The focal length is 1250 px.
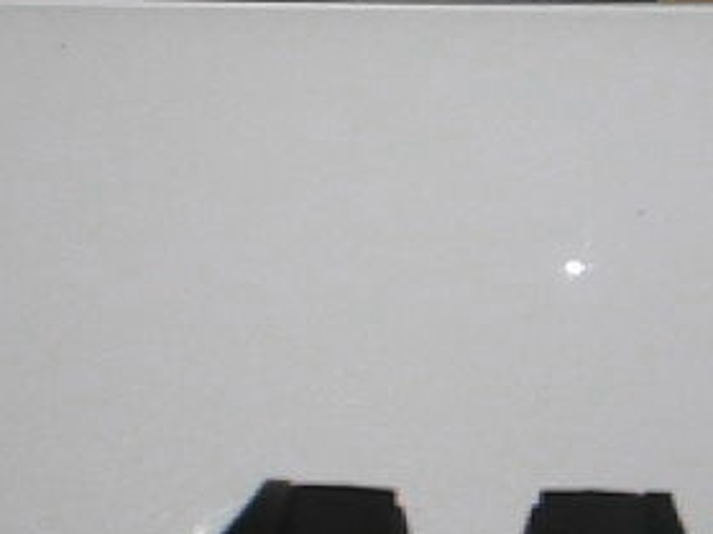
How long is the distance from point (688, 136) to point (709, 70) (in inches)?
3.24

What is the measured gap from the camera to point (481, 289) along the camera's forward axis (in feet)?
1.926

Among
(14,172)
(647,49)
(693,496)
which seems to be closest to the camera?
(693,496)

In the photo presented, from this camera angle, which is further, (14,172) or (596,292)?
(14,172)

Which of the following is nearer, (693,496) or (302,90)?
(693,496)

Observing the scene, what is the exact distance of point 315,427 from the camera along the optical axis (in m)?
0.516

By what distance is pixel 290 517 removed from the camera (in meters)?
0.111

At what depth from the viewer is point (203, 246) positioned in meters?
0.623

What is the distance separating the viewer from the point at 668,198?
0.644 meters

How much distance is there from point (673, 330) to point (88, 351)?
0.260 m

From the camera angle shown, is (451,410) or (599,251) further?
(599,251)

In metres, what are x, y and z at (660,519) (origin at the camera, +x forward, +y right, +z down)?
(0.109, 0.027, 0.023)

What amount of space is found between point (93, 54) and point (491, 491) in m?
0.428

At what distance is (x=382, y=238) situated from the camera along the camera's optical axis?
0.623 metres

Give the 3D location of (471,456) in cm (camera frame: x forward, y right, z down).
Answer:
(50.0, 4.6, 7.6)

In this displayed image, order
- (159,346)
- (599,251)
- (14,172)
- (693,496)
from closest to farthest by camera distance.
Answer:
(693,496) < (159,346) < (599,251) < (14,172)

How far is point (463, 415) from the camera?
0.519m

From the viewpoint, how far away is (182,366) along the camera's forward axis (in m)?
0.550

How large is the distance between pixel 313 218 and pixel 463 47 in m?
0.205

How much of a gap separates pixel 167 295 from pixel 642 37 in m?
0.370

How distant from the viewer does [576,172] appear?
26.25 inches

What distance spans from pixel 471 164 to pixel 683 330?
16.8 centimetres

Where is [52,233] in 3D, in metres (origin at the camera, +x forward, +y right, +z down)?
(0.634, -0.148, -0.016)
